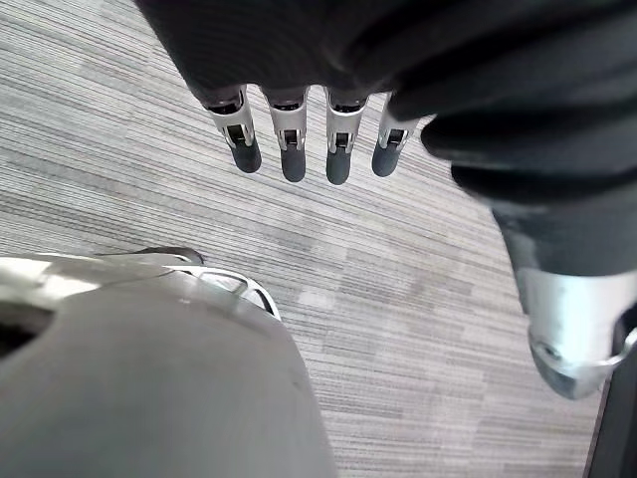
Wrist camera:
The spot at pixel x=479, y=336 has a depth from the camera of 27.7 inches.
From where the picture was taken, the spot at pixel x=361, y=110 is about 4.9 inches away.
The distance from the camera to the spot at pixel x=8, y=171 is 17.6 inches.
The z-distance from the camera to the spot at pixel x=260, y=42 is 2.6 inches.
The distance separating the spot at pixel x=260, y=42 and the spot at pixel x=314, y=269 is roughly 20.7 inches.
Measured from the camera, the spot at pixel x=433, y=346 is 26.3 inches away.
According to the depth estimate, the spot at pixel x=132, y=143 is 19.5 inches from the camera.
